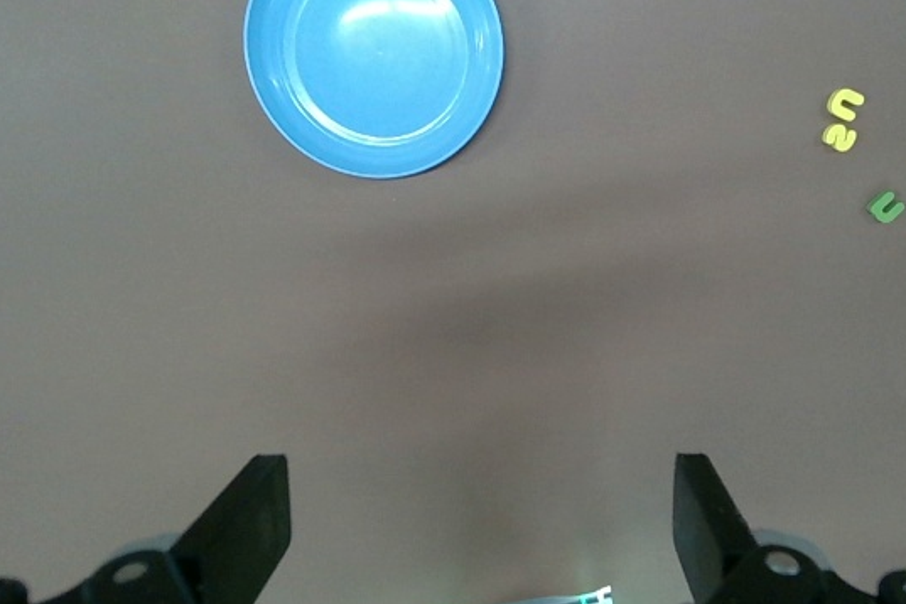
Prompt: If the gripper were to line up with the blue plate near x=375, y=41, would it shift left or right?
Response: Confirmed: left.

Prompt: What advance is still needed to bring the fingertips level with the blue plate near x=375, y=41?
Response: 0.364 m ahead.

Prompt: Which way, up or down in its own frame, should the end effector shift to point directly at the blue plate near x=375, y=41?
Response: Move the gripper up.

